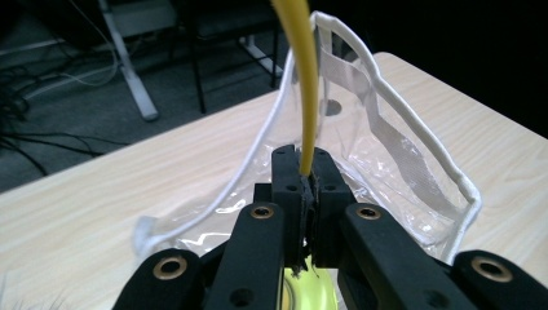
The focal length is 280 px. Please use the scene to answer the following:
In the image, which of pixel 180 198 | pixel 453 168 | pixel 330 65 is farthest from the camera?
pixel 180 198

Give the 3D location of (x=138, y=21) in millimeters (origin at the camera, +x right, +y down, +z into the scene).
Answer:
(-720, -714, 1483)

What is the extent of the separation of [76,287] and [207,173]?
0.19 m

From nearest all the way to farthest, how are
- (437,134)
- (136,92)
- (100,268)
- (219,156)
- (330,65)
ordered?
(330,65) < (100,268) < (219,156) < (437,134) < (136,92)

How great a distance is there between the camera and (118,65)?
175.7 cm

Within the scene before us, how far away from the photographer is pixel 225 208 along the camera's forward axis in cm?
35.3

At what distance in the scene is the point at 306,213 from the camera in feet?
0.29

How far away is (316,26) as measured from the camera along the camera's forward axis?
0.804ft

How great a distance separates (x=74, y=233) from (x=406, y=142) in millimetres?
368

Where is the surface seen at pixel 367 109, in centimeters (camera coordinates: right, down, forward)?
(8.3, -4.1, 24.8)

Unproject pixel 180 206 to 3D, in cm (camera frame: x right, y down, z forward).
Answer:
(-11.9, 6.4, 35.5)

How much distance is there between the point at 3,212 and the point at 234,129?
0.31 meters

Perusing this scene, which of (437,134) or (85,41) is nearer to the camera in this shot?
(437,134)

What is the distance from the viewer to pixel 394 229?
67 millimetres

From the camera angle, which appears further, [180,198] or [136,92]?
[136,92]

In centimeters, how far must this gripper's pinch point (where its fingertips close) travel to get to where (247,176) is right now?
27.8

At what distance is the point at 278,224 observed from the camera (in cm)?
7.0

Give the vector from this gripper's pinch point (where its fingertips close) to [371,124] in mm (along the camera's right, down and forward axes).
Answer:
(76, -34, 133)

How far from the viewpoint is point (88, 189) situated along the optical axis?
1.206ft

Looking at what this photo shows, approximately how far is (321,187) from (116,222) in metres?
0.33

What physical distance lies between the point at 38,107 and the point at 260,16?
1279 millimetres

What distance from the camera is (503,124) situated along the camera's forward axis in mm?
479

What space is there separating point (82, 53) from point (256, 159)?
6.665ft

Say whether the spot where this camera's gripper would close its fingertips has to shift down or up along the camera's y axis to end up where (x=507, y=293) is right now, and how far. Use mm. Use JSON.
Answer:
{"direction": "down", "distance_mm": 18}

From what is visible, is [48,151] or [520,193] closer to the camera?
[520,193]

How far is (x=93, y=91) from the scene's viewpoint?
5.255ft

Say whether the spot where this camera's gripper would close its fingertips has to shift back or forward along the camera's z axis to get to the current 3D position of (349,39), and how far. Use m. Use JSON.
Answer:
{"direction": "forward", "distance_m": 0.113}
